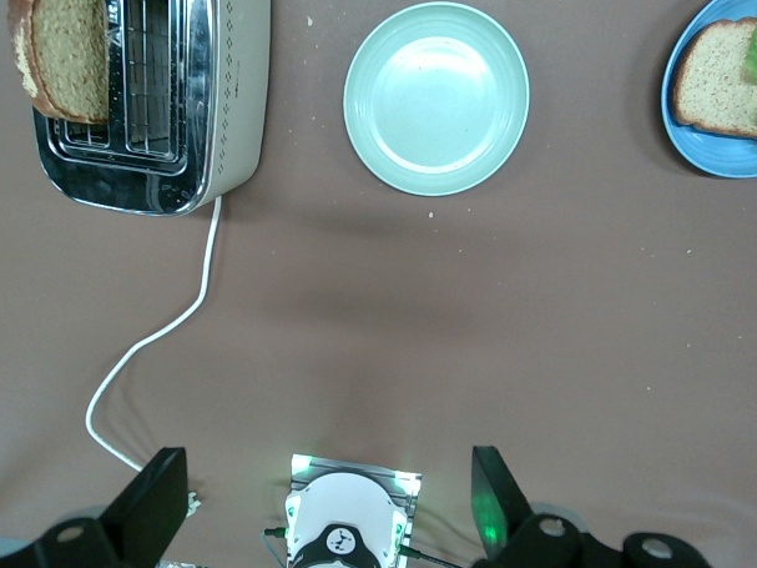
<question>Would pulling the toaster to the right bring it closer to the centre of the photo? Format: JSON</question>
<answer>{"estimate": "yes"}</answer>
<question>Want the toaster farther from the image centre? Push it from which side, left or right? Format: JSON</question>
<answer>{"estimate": "right"}</answer>
